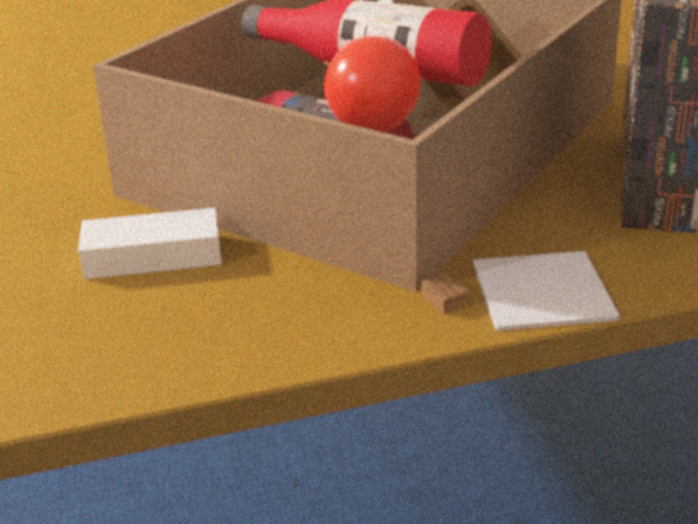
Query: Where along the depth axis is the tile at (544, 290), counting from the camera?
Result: 0.781 m
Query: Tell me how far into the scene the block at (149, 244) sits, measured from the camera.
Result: 0.815 m
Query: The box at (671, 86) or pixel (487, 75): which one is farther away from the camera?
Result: Pixel (487, 75)
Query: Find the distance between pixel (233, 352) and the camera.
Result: 0.738 m
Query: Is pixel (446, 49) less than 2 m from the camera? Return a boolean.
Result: True
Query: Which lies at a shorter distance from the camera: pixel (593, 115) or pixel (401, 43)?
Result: Pixel (401, 43)
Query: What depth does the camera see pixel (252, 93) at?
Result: 1.053 m
